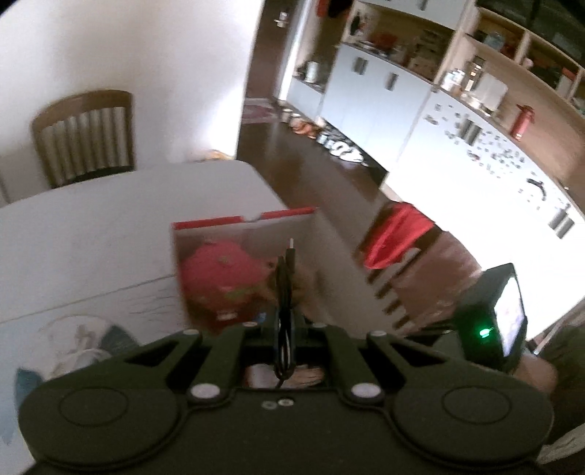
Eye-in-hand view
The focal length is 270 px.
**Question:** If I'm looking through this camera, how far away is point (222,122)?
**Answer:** 123.4cm

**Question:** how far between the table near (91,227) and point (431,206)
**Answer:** 192.5cm

